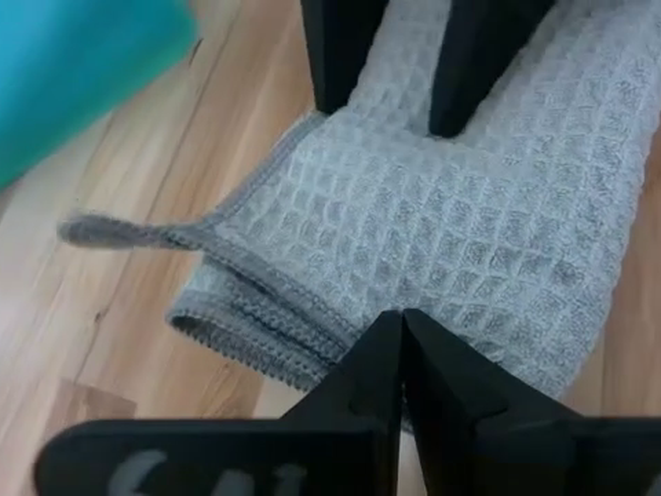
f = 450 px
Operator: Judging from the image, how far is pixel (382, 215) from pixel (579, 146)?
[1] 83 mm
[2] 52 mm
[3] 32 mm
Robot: 2
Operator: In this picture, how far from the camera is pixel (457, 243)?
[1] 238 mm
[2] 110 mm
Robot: 2
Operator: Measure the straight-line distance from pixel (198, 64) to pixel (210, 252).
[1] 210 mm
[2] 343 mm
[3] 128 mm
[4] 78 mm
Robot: 3
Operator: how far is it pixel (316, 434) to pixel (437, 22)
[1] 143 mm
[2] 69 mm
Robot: 1
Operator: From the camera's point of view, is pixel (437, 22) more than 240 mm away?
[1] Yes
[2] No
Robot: 2
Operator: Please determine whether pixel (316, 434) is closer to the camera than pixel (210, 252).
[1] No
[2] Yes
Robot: 2
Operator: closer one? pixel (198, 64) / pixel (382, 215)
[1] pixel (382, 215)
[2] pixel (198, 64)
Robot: 1
